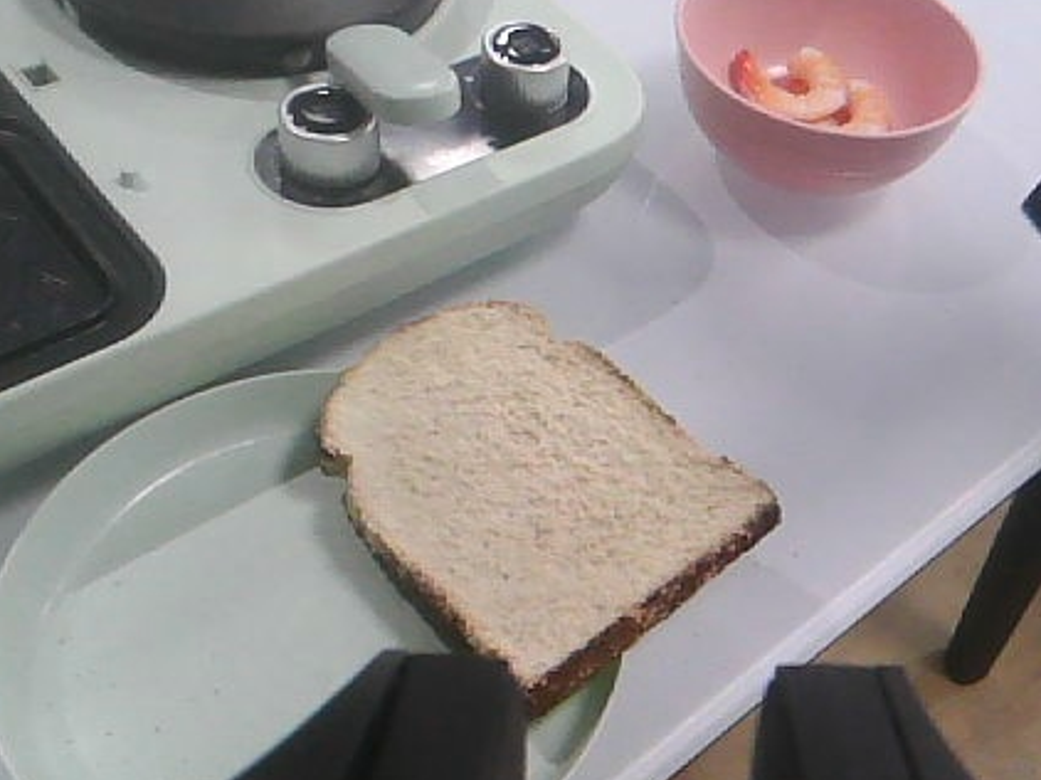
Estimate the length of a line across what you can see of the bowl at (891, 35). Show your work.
Physical size: about 13.2 cm
Edge pixels: (682, 72), (980, 72)
Apparent size = 980 - 682 = 298 px
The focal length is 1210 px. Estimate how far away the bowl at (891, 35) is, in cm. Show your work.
Distance from the camera = focal length * physical size / apparent size = 1210 * 13.2 / 298 = 53.6 cm
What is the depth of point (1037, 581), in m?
1.119
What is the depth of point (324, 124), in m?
0.404
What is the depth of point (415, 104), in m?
0.386
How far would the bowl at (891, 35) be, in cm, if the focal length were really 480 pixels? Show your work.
Distance from the camera = focal length * physical size / apparent size = 480 * 13.2 / 298 = 21.3 cm
